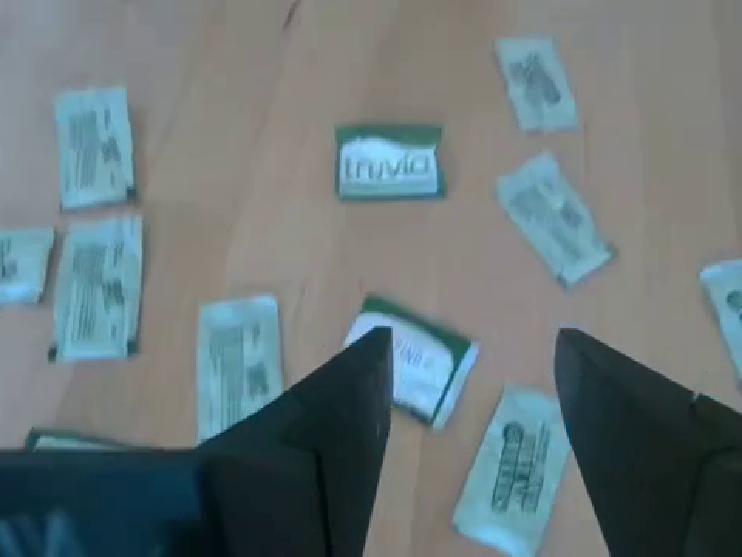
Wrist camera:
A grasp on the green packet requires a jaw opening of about 49mm.
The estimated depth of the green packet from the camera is 238mm.
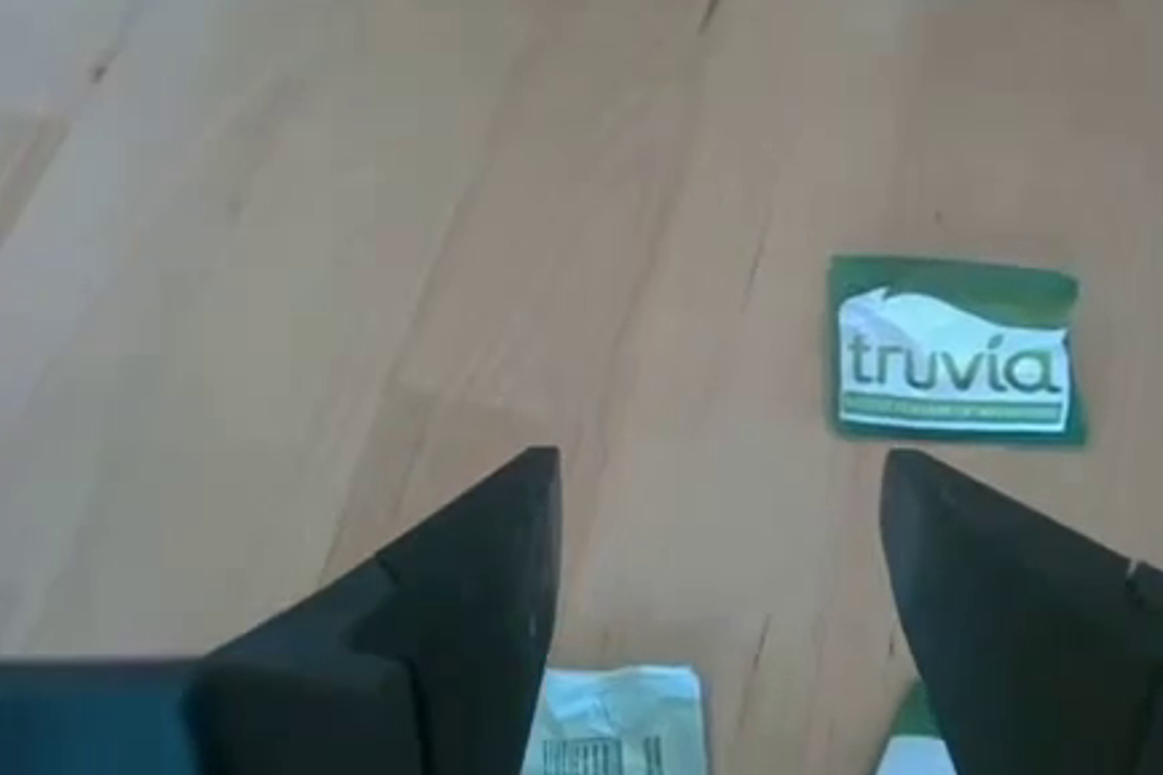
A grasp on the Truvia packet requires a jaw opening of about 49mm.
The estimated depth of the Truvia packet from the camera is 179mm.
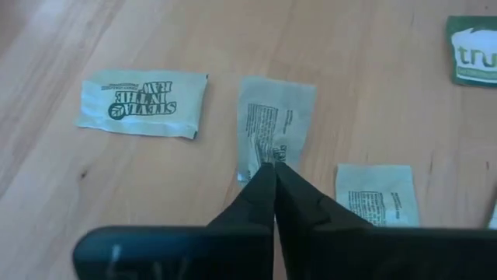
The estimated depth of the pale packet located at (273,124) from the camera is 115mm.
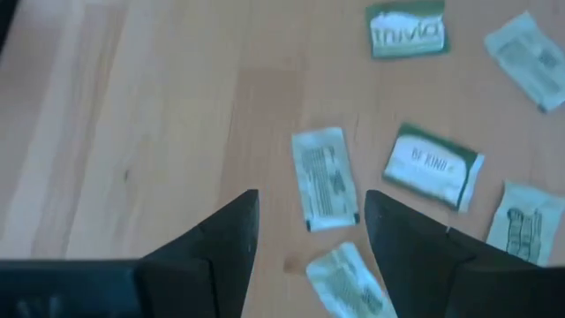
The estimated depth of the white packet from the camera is 178mm.
